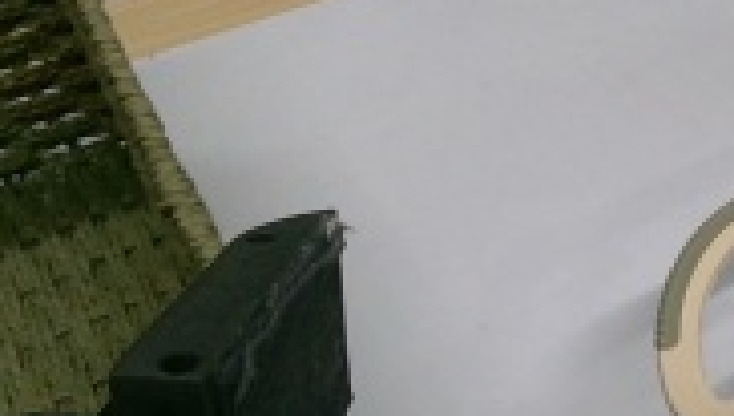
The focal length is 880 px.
**Need depth of pixel (x=586, y=143) from the camera. Measure in mm. No need to be exact. Return JSON.**
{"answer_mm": 359}

**Judging by depth only, is pixel (x=131, y=296) nearer to the viewer than pixel (x=187, y=393)? Return JSON.**
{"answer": false}

**How far are pixel (x=131, y=296) and pixel (x=727, y=66) from each other? Measure in mm. No need to be exact. Return JSON.**
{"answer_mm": 269}

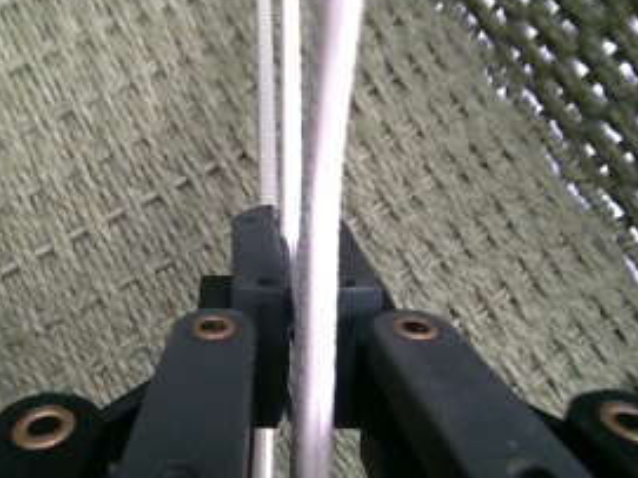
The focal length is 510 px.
**Need depth of pixel (x=563, y=234) from the camera. Measure in mm. No need to be exact. Return JSON.**
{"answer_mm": 218}

**Judging by depth only, is pixel (x=585, y=71) nearer to the viewer than pixel (x=335, y=123)? Return JSON.**
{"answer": false}

**How far are pixel (x=128, y=243) and pixel (x=335, y=123) from each other? Measure in mm. No need to be exact. Return JSON.**
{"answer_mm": 131}

